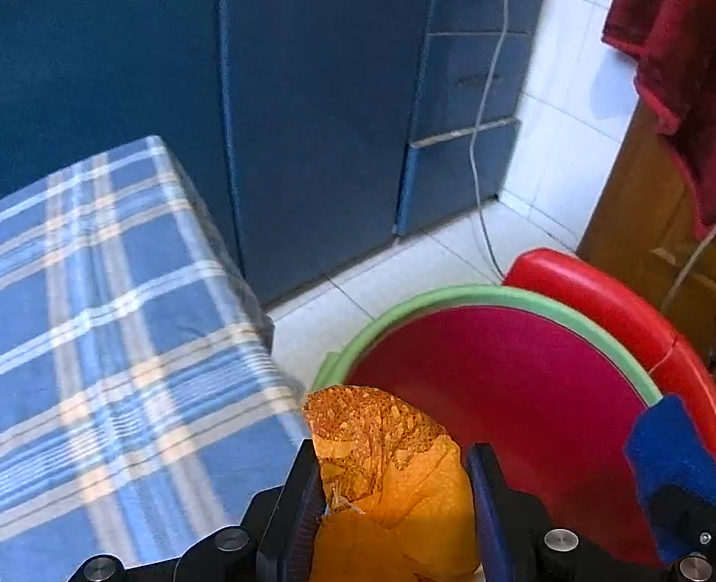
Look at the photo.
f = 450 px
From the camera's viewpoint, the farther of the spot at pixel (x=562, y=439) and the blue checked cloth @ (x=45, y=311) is the spot at pixel (x=562, y=439).
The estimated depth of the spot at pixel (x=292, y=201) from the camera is 78.1 centimetres.
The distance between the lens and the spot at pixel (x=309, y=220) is 83.9 centimetres.
